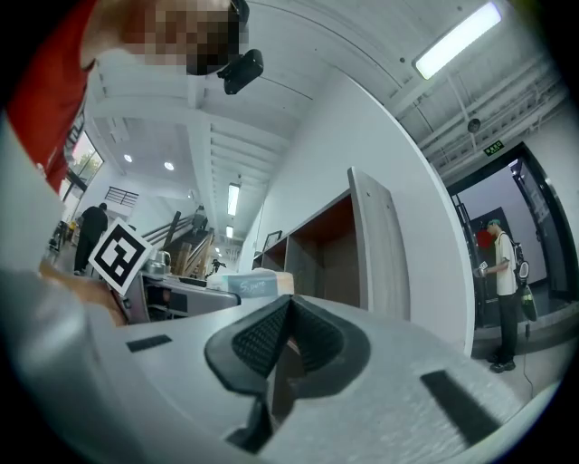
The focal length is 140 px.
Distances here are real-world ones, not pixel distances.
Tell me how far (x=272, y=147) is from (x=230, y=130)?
2.179ft

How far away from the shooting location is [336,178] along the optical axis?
18.85 inches

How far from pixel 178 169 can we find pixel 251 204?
6.782ft

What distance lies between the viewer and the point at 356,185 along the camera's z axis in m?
0.199

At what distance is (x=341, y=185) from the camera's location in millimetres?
445

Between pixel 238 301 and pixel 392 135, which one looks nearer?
pixel 238 301

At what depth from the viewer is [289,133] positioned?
153.3 centimetres

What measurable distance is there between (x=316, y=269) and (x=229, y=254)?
5001 millimetres

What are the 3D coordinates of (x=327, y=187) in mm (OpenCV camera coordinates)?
(150, -173, 533)

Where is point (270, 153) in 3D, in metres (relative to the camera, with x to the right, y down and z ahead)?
(-0.295, -1.167, 1.931)

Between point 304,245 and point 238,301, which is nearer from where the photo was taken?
point 238,301

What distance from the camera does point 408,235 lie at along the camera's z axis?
0.690ft

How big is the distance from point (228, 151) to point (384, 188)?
2393 mm

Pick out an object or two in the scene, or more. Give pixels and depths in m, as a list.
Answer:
- pack [250, 286]: 0.183 m

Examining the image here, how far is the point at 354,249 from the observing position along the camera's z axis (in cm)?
33.4

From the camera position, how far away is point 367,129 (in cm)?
35.9

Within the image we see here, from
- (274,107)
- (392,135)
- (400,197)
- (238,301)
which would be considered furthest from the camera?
(274,107)

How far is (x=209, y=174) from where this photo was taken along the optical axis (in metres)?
2.285
